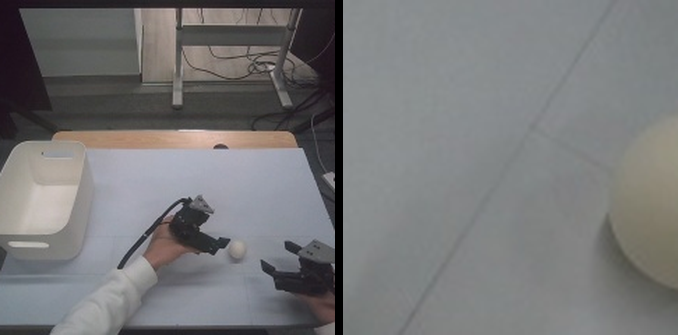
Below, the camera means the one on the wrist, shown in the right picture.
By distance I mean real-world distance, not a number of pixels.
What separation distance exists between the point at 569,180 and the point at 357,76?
6.0 cm

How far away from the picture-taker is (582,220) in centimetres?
16.8

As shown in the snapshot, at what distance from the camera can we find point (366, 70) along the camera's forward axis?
17.7 centimetres

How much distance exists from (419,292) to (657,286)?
0.189 feet

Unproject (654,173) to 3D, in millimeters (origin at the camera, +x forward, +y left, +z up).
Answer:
(141, -29, -2)

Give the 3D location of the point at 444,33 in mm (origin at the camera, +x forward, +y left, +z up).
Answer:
(191, 18, 36)

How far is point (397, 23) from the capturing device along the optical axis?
188mm

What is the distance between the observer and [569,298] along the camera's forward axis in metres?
0.155

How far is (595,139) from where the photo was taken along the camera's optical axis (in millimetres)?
183

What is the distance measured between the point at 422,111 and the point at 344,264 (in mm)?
47

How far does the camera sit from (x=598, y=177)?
0.579 ft

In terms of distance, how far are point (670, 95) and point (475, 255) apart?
8.0 cm

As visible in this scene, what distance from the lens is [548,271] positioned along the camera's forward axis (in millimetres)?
158

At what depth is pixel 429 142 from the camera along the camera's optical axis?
0.170 m

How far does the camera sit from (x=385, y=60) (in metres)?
0.180

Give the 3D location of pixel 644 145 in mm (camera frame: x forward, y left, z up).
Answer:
(146, -28, 4)
